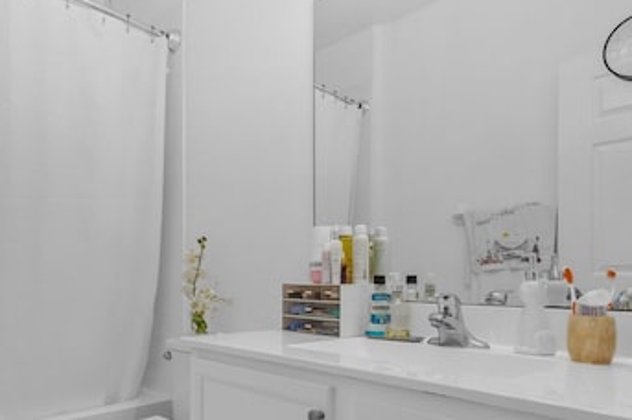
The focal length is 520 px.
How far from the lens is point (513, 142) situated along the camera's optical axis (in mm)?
1360

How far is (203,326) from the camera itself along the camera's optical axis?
1.87 m

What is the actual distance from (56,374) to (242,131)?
1235 mm

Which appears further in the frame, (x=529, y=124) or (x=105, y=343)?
(x=105, y=343)

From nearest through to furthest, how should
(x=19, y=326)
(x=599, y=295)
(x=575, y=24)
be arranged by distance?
(x=599, y=295) → (x=575, y=24) → (x=19, y=326)

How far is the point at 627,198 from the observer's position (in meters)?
1.18

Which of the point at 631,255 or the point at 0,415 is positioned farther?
the point at 0,415

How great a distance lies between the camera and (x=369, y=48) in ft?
5.51

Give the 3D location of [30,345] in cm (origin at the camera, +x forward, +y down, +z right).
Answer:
(189, 53, -113)

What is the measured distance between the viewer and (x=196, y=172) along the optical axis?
89.7 inches

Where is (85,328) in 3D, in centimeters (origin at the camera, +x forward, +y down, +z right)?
(206, 50, -98)

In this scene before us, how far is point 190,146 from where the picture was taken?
2.32 metres

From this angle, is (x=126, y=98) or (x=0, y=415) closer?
(x=0, y=415)

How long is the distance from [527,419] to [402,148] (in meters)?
0.93

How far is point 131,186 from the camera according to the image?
2.26 m

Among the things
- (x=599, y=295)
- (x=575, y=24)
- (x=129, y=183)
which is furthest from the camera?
(x=129, y=183)

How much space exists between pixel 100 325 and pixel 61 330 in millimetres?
168

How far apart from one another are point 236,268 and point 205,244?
231 mm

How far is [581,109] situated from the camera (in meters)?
1.27

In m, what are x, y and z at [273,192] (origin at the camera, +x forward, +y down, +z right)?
(1.92, -0.06, -0.16)

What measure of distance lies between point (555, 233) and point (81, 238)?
1.71 m

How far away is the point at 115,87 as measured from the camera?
2.27 metres

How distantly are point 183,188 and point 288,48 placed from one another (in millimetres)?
799
